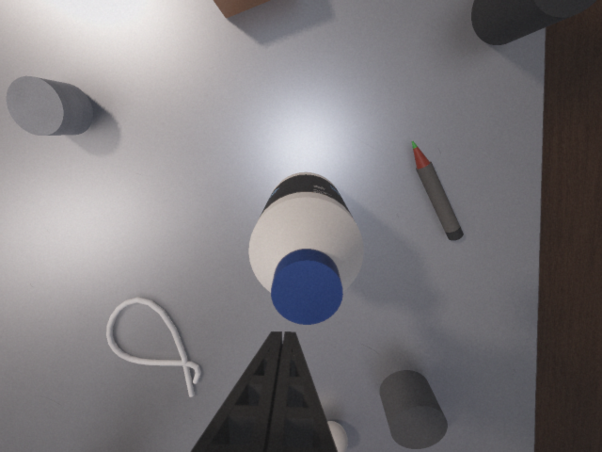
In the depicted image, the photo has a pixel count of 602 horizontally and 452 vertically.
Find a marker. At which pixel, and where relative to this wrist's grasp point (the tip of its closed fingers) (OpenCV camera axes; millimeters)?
[436, 195], offset (115, -71, 125)

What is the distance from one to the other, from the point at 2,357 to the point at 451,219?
45.1cm

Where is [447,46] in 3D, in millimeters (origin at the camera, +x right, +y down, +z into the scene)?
(107, -131, 226)

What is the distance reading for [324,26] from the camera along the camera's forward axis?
0.731ft

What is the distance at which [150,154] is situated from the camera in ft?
0.823

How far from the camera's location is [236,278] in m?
0.283

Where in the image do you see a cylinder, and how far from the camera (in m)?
[49, 106], 0.211 m

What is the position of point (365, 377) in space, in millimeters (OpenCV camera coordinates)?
(66, 154, 315)

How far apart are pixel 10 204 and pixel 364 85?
0.311 meters

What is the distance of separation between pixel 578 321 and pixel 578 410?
515 mm

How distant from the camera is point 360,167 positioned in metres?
0.252

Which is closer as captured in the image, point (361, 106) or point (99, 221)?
point (361, 106)

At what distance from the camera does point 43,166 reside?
255 millimetres

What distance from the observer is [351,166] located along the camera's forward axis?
0.827ft

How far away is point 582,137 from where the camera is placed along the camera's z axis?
112.4cm

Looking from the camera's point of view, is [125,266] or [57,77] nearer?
[57,77]

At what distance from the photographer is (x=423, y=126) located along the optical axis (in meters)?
0.242

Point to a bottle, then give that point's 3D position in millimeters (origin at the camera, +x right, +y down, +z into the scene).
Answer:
[305,239], at (2, 6, 143)

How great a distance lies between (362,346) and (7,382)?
370 millimetres

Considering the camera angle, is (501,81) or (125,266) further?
(125,266)
